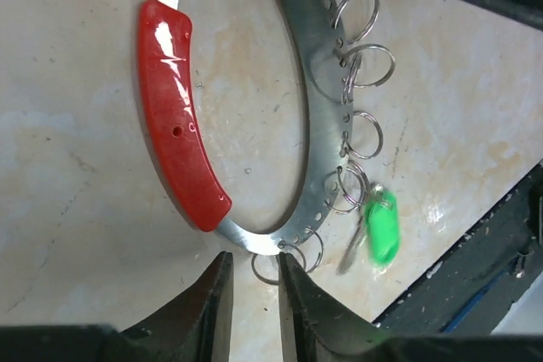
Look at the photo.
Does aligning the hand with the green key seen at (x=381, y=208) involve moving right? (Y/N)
Y
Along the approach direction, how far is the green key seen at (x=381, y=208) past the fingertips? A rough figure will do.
0.05 m
